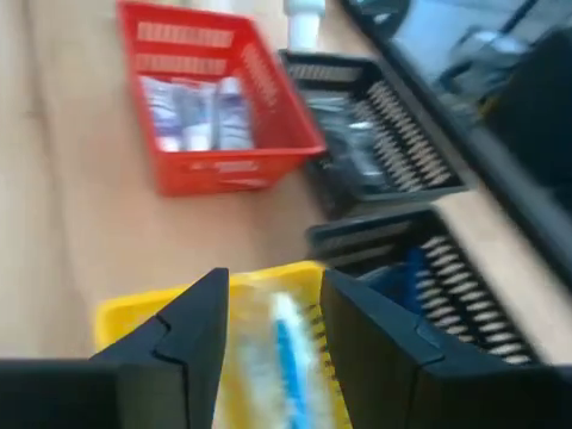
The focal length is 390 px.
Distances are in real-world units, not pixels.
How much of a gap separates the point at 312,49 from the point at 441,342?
1.453 ft

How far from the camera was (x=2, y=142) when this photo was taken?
23.1 centimetres

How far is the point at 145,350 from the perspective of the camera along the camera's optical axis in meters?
0.058

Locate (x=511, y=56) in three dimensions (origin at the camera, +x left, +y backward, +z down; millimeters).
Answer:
(-1600, -2920, -1126)

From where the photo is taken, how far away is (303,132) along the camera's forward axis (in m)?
0.271

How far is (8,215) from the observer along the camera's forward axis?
0.208 m

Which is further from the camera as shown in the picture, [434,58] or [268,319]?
[434,58]

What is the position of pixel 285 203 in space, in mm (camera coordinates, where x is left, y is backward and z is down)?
(1, -300, -9)

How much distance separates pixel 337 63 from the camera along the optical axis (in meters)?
0.357

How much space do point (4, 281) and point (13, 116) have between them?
0.124 meters

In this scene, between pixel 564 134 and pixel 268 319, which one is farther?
pixel 564 134

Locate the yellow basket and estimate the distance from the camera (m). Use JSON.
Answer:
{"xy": [132, 312], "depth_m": 0.155}

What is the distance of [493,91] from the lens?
2362 millimetres

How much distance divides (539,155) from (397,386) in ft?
8.581

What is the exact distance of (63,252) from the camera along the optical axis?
210mm

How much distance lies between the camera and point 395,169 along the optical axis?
35.7 cm

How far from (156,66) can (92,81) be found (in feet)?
0.175

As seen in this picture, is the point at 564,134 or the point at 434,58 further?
the point at 434,58

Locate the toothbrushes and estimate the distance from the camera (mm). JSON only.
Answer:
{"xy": [286, 341], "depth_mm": 176}
